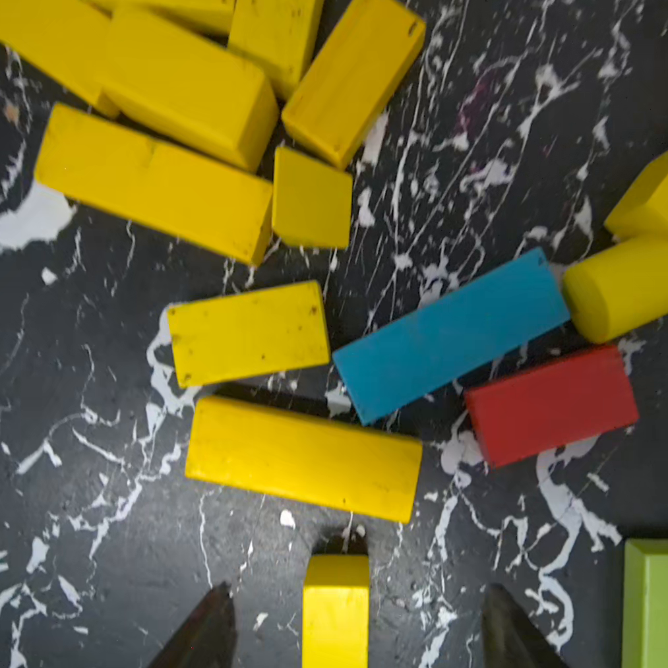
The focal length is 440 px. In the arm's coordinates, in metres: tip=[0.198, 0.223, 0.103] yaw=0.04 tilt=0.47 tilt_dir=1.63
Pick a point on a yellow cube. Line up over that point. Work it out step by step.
Yellow cube: at (334, 615)
Spot straight below the gripper: (366, 497)
Offset right in the image ≈ -0.011 m
Offset up in the image ≈ -0.039 m
Image right, in the arm's axes = (cos(yaw), sin(yaw)) = (cos(0.04), sin(0.04)) = (0.999, 0.040)
Image up, in the arm's axes = (-sin(yaw), cos(yaw)) = (-0.040, 0.999)
Move = offset right * image right + offset up * image up = -0.011 * (0.999, 0.040) + (-0.039) * (-0.040, 0.999) = (-0.009, -0.039) m
New position = tip + move = (0.198, 0.223) + (-0.009, -0.039) = (0.189, 0.184) m
Distance to move = sqrt((-0.009)^2 + (-0.039)^2) = 0.040 m
Lined up already (within 0.02 m)? 0.040 >= 0.02, so no
